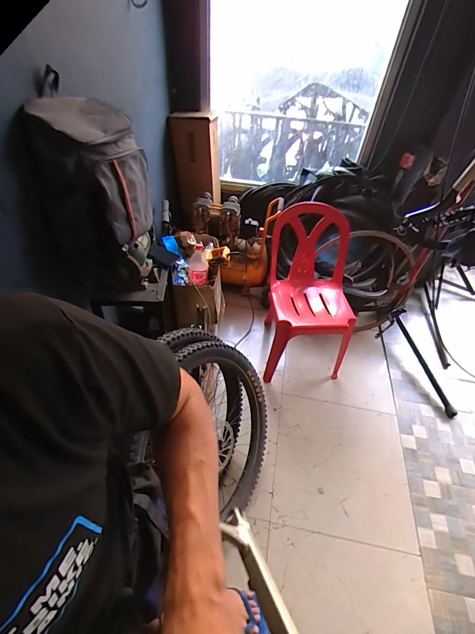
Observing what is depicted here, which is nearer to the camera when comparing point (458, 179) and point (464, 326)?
point (458, 179)

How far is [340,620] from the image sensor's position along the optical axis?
3.685 ft

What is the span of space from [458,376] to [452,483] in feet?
2.147

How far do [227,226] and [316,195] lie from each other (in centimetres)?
55.7

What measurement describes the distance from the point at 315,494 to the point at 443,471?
625 mm

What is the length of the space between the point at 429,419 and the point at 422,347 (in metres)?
0.509

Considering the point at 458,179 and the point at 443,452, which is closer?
the point at 458,179

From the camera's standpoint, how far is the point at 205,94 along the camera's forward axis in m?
1.811

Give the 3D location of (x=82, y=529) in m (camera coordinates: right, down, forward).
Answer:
(-0.120, 0.164, 0.250)

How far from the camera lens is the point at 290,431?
5.199 ft

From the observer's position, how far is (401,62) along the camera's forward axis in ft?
5.122

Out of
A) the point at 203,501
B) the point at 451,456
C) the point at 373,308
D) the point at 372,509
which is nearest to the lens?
the point at 203,501

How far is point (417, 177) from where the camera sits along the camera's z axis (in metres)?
1.783

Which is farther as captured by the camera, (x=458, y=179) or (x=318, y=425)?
(x=318, y=425)

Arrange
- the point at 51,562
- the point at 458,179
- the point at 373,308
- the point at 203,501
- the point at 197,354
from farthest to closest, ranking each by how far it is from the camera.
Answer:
the point at 373,308
the point at 458,179
the point at 197,354
the point at 203,501
the point at 51,562

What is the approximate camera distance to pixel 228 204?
1.858 metres

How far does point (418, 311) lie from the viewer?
2.186 m

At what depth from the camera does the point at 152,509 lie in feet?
1.655

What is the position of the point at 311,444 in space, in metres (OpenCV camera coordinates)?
(0.355, 0.608, 1.549)

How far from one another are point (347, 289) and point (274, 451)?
0.997m

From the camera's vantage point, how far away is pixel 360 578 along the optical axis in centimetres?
118.6

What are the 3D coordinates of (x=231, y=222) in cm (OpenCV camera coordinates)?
(-3.3, -54.6, 186.8)

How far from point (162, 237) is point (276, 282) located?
2.170 ft
